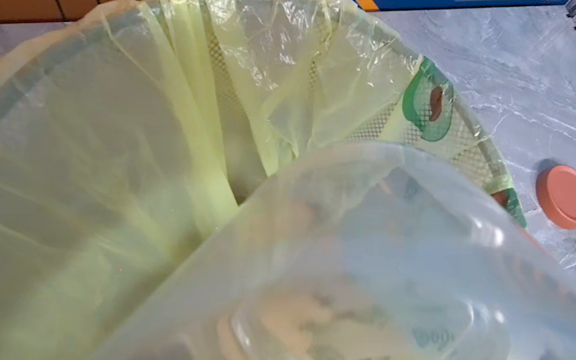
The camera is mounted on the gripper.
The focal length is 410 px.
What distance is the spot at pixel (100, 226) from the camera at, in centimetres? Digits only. 21.5
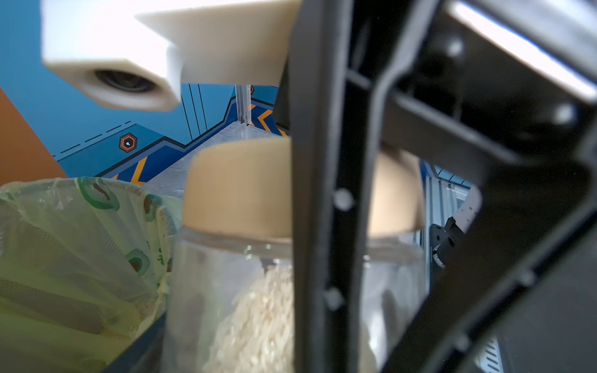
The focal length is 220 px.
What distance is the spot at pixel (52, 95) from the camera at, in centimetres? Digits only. 37.6
